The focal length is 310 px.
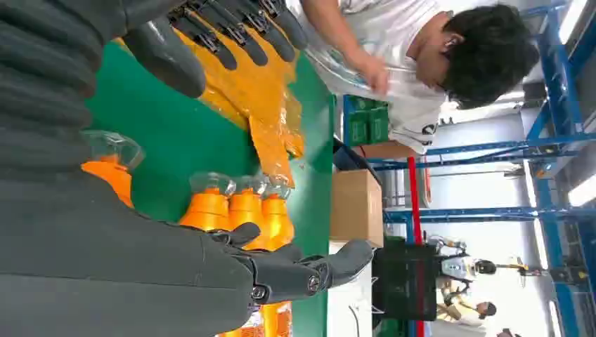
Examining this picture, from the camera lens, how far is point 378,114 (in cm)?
317.7

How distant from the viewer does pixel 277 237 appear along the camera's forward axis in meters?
0.52

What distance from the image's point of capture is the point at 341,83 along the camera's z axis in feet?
3.27

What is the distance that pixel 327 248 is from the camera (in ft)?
2.91

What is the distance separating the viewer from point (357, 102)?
10.945ft
